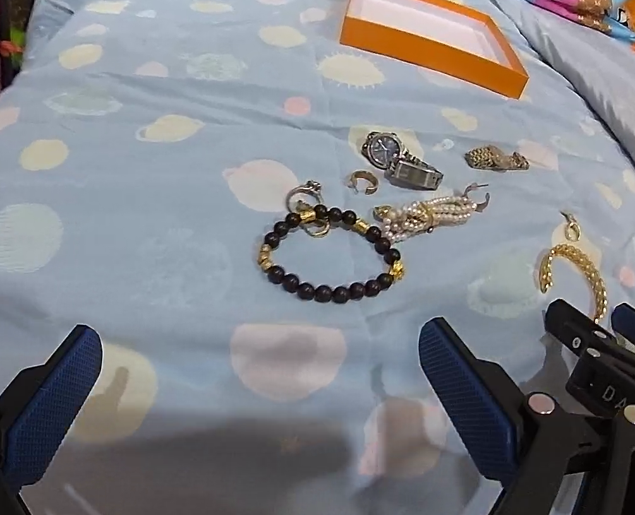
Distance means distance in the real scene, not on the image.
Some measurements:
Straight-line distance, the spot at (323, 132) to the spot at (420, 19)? 0.326m.
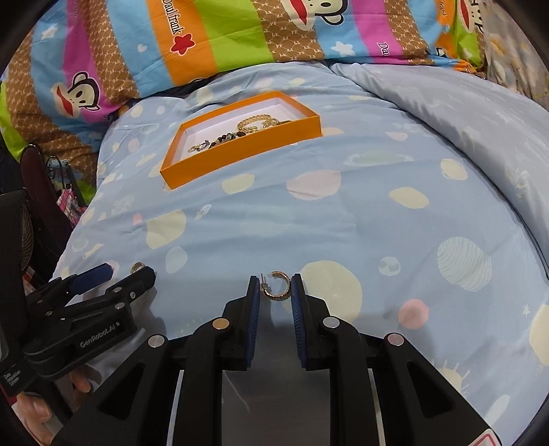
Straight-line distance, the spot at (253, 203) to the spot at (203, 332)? 0.131m.
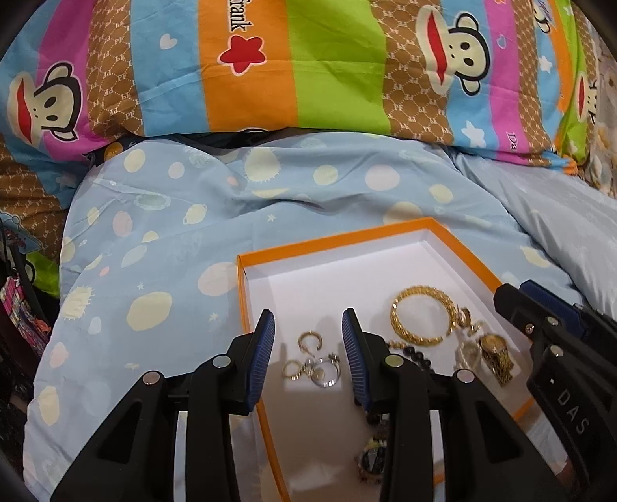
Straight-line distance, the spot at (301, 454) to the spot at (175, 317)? 0.151m.
